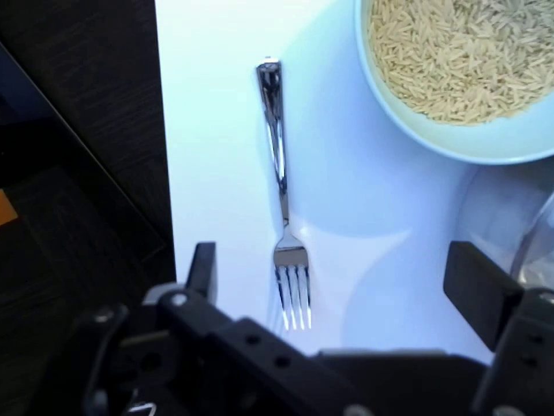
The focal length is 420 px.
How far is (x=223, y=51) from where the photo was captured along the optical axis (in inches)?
10.57

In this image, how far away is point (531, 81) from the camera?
267 millimetres

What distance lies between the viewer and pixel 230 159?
0.943 feet

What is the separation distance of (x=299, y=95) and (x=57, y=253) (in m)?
0.908

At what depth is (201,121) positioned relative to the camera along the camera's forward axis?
0.280m

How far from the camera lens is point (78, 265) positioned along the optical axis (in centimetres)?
99.4

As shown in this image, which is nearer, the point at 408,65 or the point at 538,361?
the point at 538,361

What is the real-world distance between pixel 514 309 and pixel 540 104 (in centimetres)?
19.0

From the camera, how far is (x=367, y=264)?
1.020ft

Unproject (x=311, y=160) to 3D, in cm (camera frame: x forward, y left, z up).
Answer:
(28.9, -2.3, 3.2)

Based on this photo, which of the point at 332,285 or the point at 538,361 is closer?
the point at 538,361

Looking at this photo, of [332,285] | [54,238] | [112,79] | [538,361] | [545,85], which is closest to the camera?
[538,361]

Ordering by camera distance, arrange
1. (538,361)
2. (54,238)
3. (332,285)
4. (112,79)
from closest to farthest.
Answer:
(538,361) < (332,285) < (112,79) < (54,238)

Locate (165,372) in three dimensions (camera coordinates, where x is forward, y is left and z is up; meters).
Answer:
(0.114, 0.030, -0.045)

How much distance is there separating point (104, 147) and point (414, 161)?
2.616 ft

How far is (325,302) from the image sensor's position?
1.043 feet

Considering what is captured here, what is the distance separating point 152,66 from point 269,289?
0.721 m

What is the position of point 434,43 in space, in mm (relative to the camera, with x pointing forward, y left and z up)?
(268, -96, 101)

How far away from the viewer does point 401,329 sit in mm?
326

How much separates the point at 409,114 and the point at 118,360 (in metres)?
0.221

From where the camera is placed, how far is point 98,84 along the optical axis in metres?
0.887

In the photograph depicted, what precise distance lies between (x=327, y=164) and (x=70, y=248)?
0.877m

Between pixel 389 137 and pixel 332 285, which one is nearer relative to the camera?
pixel 389 137
